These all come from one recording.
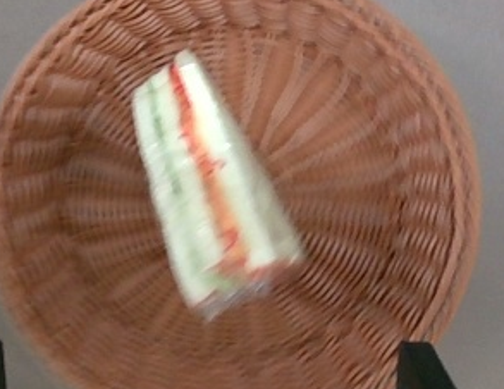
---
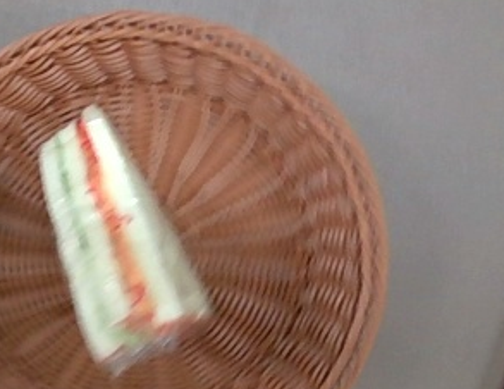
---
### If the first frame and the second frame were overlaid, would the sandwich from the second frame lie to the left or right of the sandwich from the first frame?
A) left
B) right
A)

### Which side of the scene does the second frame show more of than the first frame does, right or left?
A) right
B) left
A)

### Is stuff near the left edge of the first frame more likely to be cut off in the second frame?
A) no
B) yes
B)

